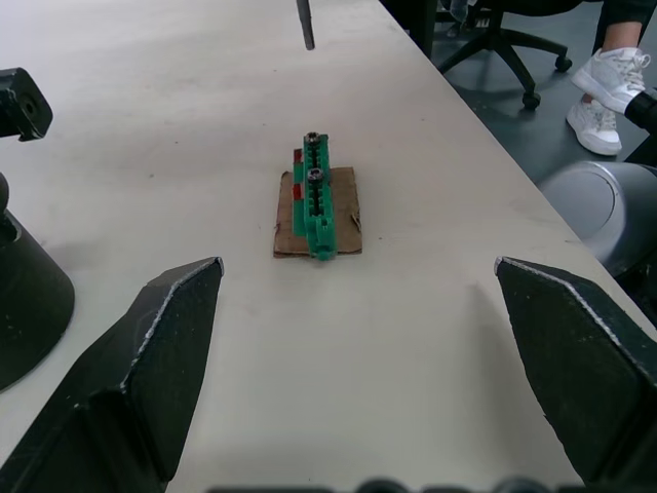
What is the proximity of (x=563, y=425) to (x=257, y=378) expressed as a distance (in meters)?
0.07

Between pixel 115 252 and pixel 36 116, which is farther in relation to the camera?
pixel 115 252

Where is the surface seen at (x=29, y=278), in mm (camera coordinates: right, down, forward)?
(-78, 9, 105)

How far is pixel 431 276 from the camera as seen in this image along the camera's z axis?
0.378 feet

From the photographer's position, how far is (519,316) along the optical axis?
0.299 feet

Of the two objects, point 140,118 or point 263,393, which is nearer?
point 263,393

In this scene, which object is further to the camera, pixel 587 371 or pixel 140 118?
pixel 140 118

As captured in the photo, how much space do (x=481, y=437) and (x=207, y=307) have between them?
0.07 m

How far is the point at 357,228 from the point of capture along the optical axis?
0.426 feet

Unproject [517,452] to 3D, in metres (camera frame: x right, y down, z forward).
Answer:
(0.040, 0.043, 0.083)

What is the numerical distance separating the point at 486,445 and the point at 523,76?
5.143ft

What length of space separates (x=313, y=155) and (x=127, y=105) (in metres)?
0.12

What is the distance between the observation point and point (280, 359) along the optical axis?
0.332ft

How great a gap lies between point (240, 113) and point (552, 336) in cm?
15.9

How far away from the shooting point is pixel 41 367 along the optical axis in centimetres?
10.7

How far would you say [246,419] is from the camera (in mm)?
91

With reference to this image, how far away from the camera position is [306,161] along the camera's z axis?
0.14m

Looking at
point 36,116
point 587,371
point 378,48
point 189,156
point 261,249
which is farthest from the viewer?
point 378,48

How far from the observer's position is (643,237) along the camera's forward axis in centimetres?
26.0

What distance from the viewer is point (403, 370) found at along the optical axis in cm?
9.7

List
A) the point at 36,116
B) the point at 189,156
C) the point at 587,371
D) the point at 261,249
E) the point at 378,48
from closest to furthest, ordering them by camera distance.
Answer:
the point at 587,371, the point at 36,116, the point at 261,249, the point at 189,156, the point at 378,48

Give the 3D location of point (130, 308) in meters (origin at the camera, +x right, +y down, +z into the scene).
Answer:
(-0.034, 0.011, 0.070)

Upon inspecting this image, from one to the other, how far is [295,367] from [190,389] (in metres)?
0.03
